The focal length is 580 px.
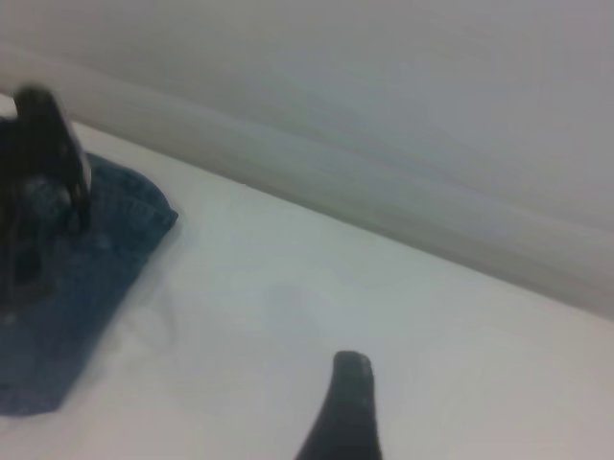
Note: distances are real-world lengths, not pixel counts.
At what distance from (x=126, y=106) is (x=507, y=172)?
1.590 feet

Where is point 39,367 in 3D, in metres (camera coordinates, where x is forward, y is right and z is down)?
(0.537, -0.238, 0.121)

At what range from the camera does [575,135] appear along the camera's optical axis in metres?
0.564

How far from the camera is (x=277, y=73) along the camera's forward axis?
0.631 metres

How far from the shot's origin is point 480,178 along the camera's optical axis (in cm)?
66.0

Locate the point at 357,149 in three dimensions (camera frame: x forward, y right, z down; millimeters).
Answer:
(691, 66, -103)

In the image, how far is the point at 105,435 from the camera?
0.560 m

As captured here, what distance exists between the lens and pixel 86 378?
58.6 centimetres

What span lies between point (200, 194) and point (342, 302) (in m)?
0.216

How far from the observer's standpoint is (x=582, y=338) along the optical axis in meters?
0.637

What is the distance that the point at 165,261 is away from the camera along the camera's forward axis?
25.88 inches

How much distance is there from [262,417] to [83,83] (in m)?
0.496

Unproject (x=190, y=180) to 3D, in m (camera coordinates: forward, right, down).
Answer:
(0.712, -0.135, -0.067)

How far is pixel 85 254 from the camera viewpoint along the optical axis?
0.621 metres

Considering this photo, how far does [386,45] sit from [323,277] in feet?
0.841

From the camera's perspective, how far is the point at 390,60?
0.560m

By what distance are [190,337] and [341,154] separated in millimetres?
281

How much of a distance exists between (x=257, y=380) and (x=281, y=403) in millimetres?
34
